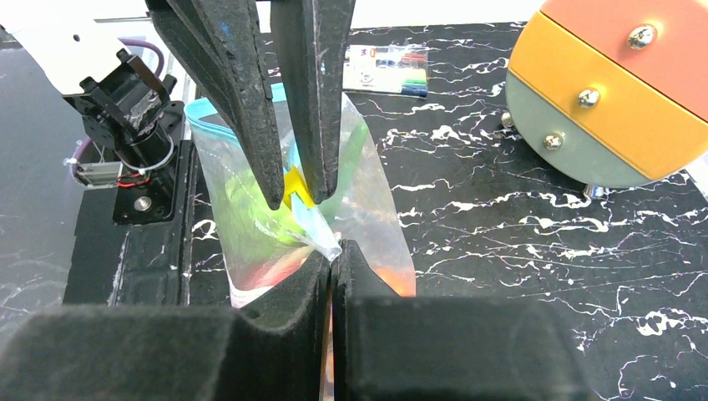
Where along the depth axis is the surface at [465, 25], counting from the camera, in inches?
27
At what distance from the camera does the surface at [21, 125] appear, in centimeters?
50
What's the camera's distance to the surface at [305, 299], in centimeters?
8
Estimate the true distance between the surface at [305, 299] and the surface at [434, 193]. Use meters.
0.42
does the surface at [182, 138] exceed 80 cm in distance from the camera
no
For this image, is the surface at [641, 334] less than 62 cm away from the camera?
yes
